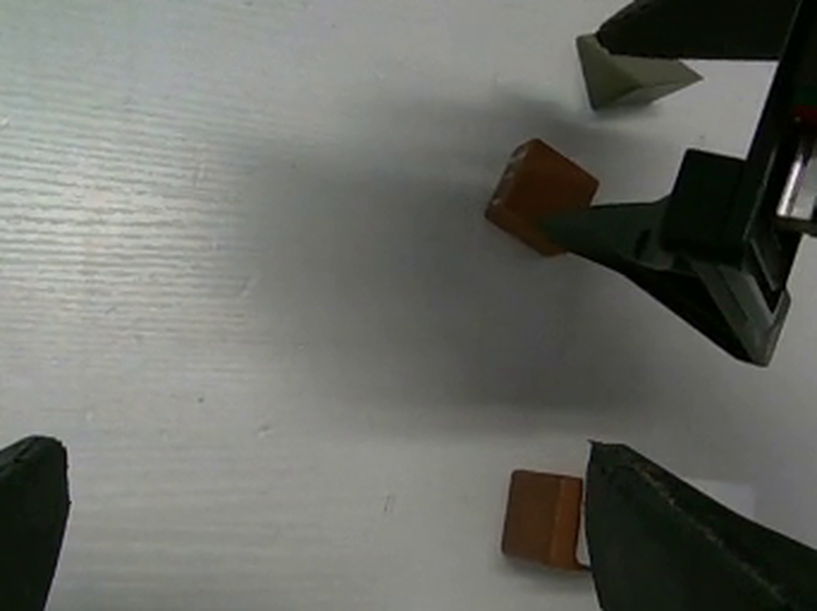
Query: Is the gripper going to be short of the brown block at pixel (541, 187) even after moving 8cm in the direction it points?
Result: yes
Query: Quick one: lateral offset from the jaws to the brown block at pixel (541, 187) in centimetres? Use signs: + is right.
Result: 6.8
